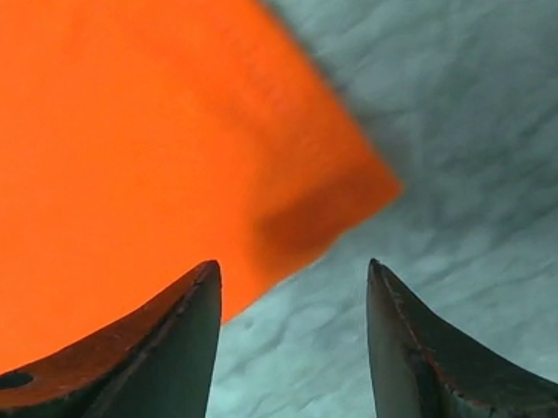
distance camera to the orange shirt at <3, 121>: 169 mm
pixel <430, 97> depth estimate: 149 mm
pixel <296, 348> range from camera: 186 mm
